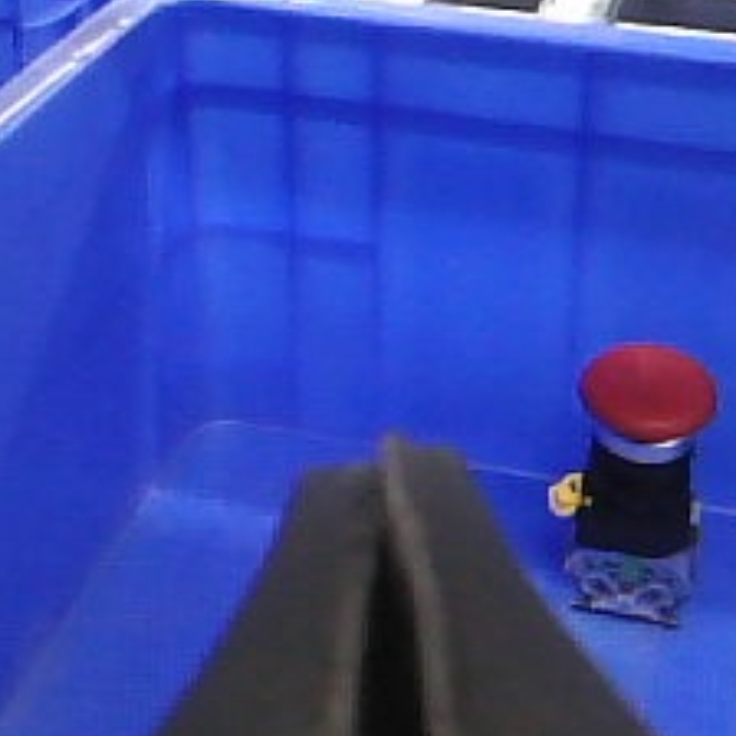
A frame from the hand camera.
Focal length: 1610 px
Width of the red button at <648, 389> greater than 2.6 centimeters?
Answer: Yes.
